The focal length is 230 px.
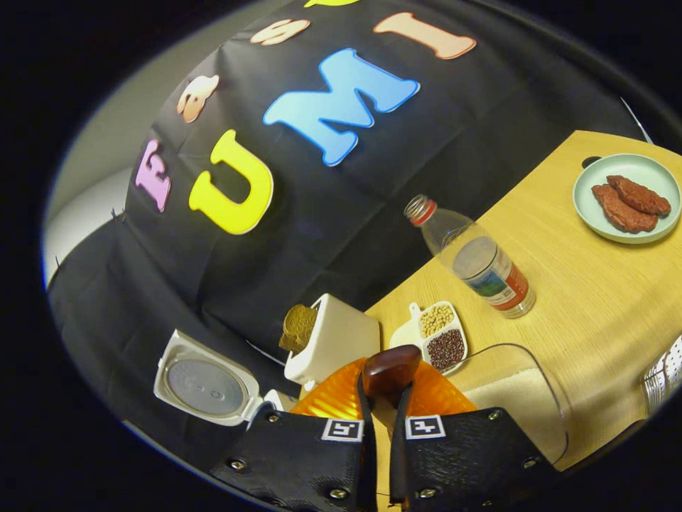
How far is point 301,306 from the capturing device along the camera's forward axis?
1.433 feet

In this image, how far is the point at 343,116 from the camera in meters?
0.46

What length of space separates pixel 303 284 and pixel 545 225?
0.67 meters

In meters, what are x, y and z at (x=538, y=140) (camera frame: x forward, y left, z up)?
(0.341, -0.486, 0.354)

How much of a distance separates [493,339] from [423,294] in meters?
0.23

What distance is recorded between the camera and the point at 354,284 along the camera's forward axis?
26.83 inches

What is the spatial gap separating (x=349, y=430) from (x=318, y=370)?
1.015ft

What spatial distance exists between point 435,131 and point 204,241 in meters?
0.81

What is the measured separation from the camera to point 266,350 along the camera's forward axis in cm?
84.3

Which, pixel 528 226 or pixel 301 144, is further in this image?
pixel 301 144

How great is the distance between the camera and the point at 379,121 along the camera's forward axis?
1.479ft

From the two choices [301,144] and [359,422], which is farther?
[301,144]

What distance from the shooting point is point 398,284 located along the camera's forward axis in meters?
0.62

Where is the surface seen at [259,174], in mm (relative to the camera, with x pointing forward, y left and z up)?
(575, 237, 255)

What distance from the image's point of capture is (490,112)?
0.35m

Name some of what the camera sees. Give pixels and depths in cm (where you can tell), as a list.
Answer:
- wire holder [679,355]
- wooden spoon [391,370]: 8.6 cm
- plastic bottle [482,267]: 19.2 cm
- wooden table [593,299]

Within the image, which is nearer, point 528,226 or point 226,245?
point 528,226

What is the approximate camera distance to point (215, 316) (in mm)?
821
